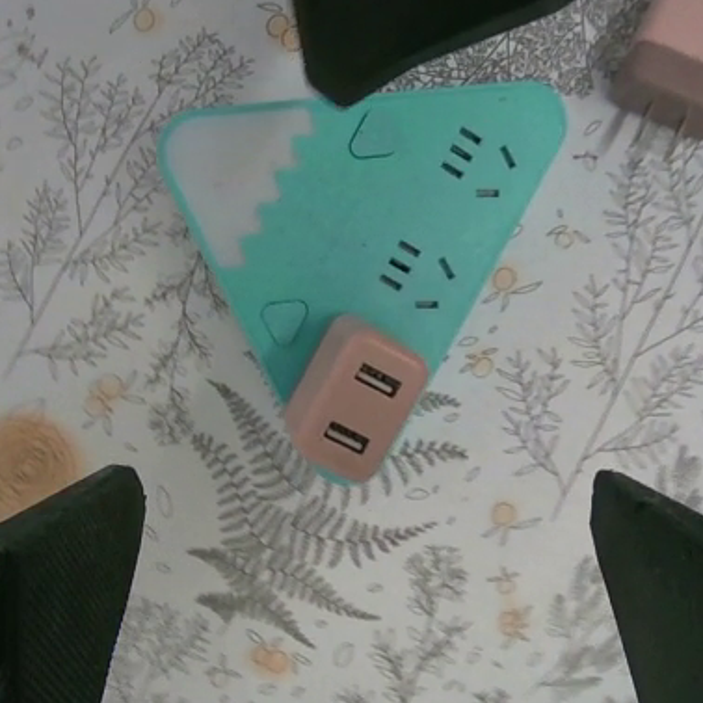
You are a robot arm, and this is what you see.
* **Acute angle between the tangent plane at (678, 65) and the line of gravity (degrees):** 78 degrees
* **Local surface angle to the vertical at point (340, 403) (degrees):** 78 degrees
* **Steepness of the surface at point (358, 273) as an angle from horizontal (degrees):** 11 degrees
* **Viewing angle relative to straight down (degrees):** 4 degrees
